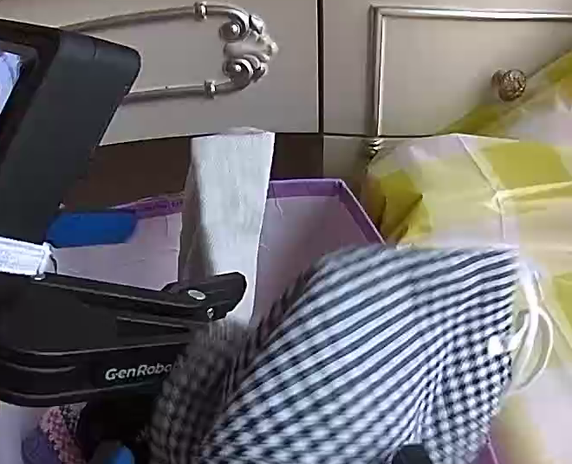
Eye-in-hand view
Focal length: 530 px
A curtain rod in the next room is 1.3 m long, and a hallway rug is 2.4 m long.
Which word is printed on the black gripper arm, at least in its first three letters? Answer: It starts with "Gen"
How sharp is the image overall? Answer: The image is somewhat soft, with blur on part of the fabric in the foreground.
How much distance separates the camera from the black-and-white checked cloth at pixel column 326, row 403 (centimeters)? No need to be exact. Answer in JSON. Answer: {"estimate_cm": 12}
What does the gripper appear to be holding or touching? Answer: It appears to be touching a checked black-and-white cloth item with a white cord.
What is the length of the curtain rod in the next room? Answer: 1.3 m
